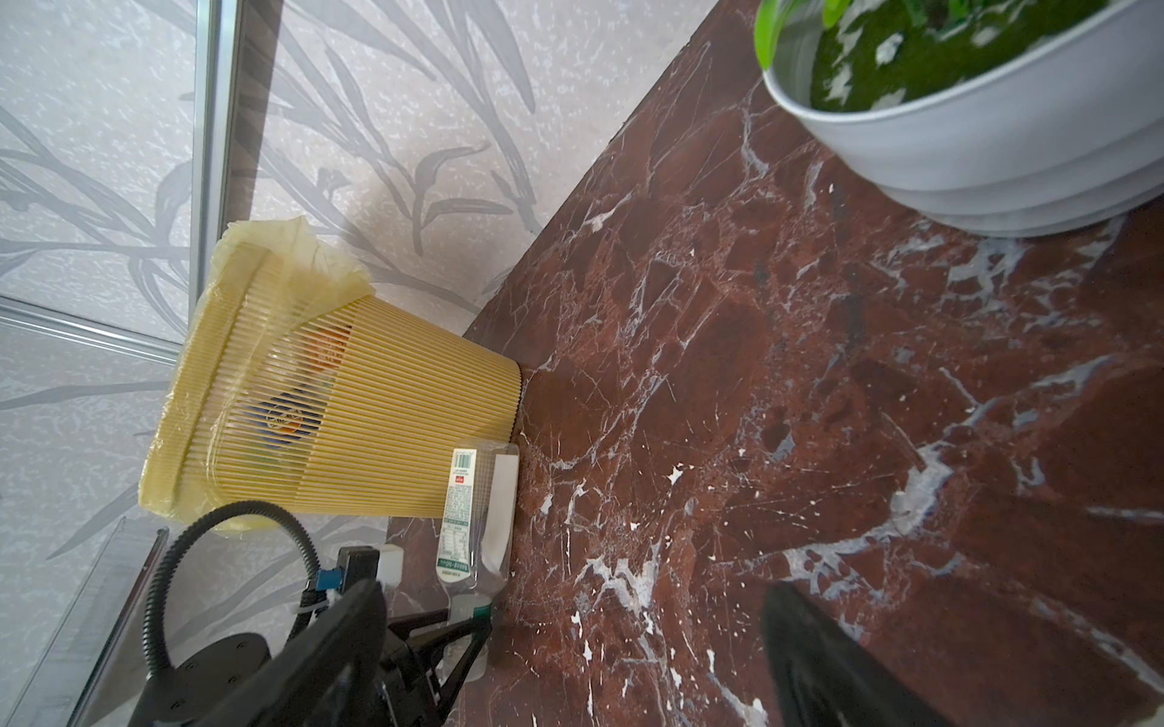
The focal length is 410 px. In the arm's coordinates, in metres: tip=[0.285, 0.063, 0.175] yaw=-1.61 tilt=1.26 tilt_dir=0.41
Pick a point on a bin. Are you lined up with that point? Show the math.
Bin: pixel (352, 409)
Spot straight below the gripper: (868, 618)
Gap right in the image ≈ -0.310 m
Gap up in the image ≈ 0.168 m
Image right, in the arm's axes = (cos(yaw), sin(yaw)) = (cos(-1.61), sin(-1.61)) = (-0.039, -0.999)
Image up, in the arm's axes = (-sin(yaw), cos(yaw)) = (0.999, -0.039)
Move = gap right · image right + gap up · image up = -0.310 · (-0.039, -0.999) + 0.168 · (0.999, -0.039) = (0.180, 0.303) m
New position = tip + move = (0.285, 0.063) + (0.180, 0.303) = (0.465, 0.366) m
Distance to move = √(0.180² + 0.303²) = 0.352 m
Lined up (within 0.02 m)? 0.352 ≥ 0.02, so no
